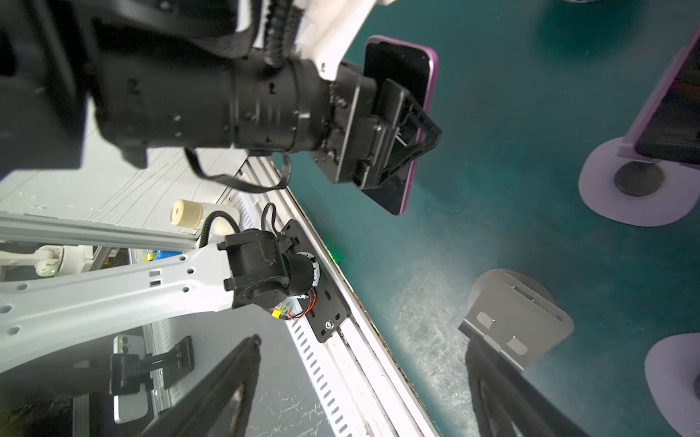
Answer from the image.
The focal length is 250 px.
Q: how far away is the phone stand at 515,314 from the camera in this shot
1. 15.1 in 2. 7.8 in
A: 2
Q: I'd like the distance from the camera to pixel 154,385.
1. 11.3 in 2. 44.3 in 3. 22.4 in
A: 3
Q: Between pixel 484,140 and pixel 277,149, which is further from where the shot was taken?
1. pixel 277,149 2. pixel 484,140
A: 2
Q: For pixel 160,272 and pixel 140,366, which is farther from the camera?
1. pixel 160,272 2. pixel 140,366
A: 2
Q: what is distance of pixel 317,55 to the camera
1. 3.7 in 2. 10.1 in 3. 6.1 in 4. 2.2 in
A: 3
Q: Pixel 263,105 — depth?
1. 5.3 in 2. 14.2 in 3. 8.7 in 4. 3.2 in
A: 1
